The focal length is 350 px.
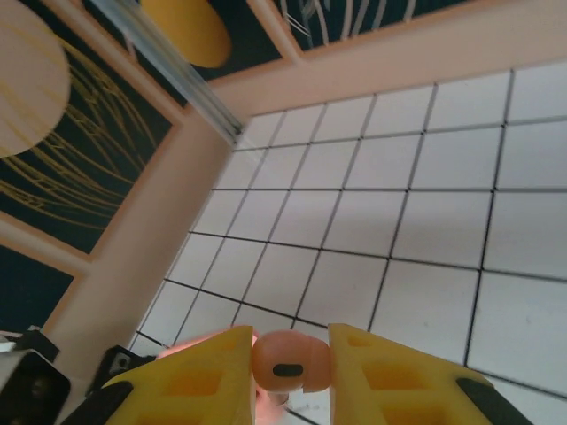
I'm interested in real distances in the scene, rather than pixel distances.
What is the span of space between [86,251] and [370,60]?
58.0 centimetres

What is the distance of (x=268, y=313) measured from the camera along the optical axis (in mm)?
478

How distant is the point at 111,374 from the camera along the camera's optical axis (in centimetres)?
22.4

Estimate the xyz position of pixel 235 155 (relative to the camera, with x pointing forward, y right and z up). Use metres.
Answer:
(0.744, -0.102, 0.129)

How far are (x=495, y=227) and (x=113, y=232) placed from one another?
611 millimetres

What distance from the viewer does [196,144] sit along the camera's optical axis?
78.0cm

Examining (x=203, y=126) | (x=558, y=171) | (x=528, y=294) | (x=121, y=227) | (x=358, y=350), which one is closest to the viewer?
(x=358, y=350)

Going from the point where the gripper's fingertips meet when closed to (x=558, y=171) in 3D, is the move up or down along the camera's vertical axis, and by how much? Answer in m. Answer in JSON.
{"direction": "up", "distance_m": 0.082}

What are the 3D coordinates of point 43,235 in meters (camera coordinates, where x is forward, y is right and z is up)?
(0.565, -0.390, -0.031)

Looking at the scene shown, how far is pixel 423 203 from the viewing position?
43.9cm

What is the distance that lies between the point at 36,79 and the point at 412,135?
589 millimetres

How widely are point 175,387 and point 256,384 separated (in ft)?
0.075

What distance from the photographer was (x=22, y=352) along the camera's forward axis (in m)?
0.170

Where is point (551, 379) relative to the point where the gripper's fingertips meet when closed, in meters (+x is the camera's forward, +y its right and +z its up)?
(0.194, 0.220, -0.100)

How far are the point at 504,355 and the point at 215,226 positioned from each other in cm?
47.9

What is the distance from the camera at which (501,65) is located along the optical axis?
474mm

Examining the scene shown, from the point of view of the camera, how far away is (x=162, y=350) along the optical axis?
551mm

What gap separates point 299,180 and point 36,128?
0.430m

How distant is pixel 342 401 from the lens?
0.066 m

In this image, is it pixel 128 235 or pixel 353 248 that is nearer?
pixel 353 248

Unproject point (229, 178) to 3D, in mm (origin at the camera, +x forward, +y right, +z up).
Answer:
(709, -110, 77)

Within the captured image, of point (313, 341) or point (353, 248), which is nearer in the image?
point (313, 341)

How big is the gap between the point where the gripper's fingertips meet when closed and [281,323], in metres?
0.380

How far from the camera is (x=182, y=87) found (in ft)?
2.415

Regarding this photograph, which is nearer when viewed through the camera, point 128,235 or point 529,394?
point 529,394

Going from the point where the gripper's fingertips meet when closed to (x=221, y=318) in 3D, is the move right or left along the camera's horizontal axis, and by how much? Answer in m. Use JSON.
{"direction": "left", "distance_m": 0.093}

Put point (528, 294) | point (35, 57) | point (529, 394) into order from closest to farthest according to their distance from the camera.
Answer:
point (529, 394) → point (528, 294) → point (35, 57)
